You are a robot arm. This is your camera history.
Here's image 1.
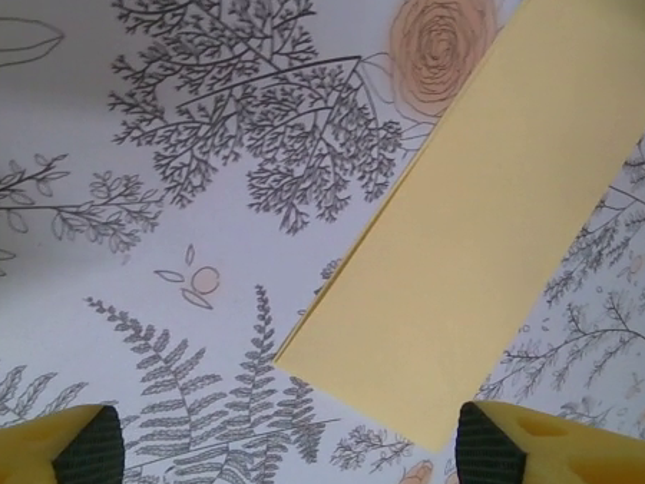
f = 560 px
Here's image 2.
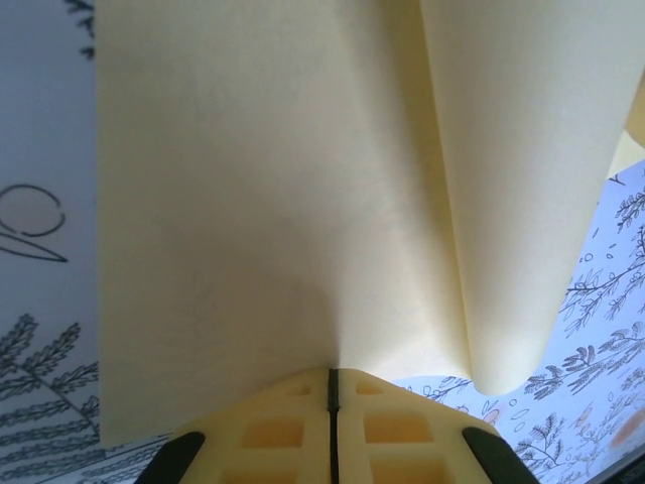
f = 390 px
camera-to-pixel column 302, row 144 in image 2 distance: 6.4 cm
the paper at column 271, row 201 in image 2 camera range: 6.6 cm
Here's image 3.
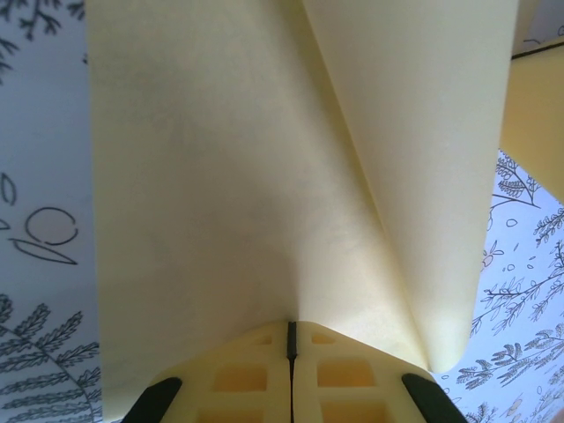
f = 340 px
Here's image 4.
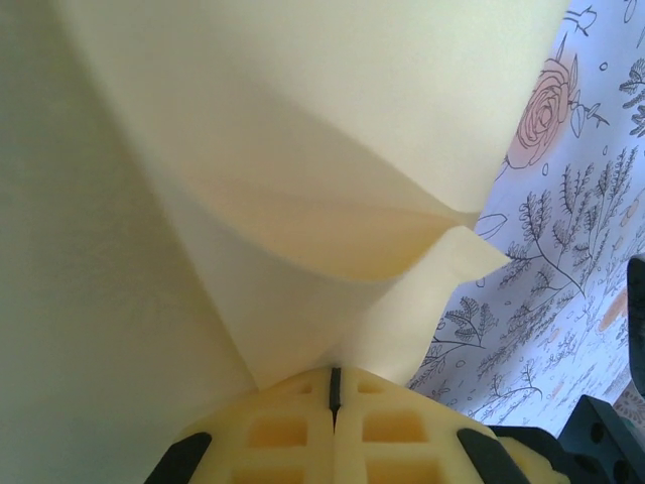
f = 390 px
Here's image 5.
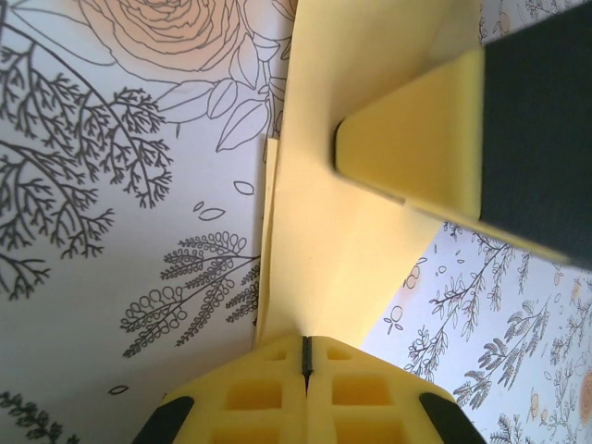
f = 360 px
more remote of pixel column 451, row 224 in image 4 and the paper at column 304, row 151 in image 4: Pixel column 451, row 224 in image 4
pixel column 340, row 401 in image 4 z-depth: 7.3 cm
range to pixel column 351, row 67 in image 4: 6.1 cm
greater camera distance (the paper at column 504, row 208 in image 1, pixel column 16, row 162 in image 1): The paper at column 504, row 208 in image 1
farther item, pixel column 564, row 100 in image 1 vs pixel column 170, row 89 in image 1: Pixel column 564, row 100 in image 1
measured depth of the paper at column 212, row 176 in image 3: 6.7 cm
